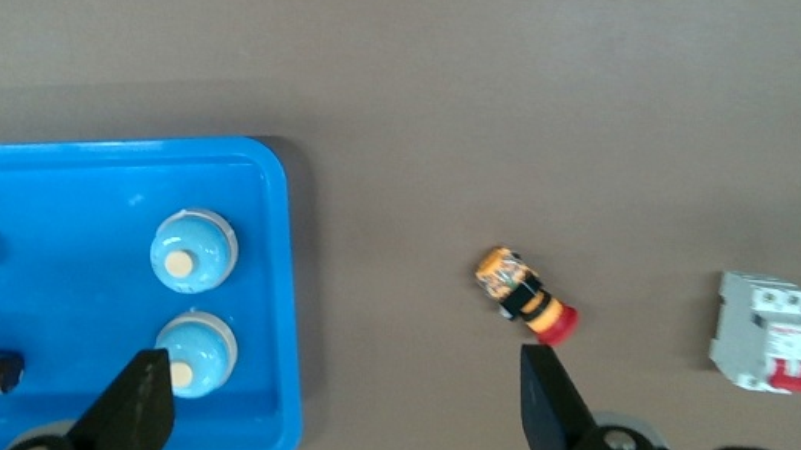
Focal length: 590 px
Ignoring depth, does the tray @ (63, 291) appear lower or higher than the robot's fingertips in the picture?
higher
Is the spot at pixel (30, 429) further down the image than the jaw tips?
yes
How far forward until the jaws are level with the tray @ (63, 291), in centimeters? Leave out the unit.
30.9
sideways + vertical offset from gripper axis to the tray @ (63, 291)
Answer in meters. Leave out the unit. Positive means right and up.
[-0.248, -0.099]
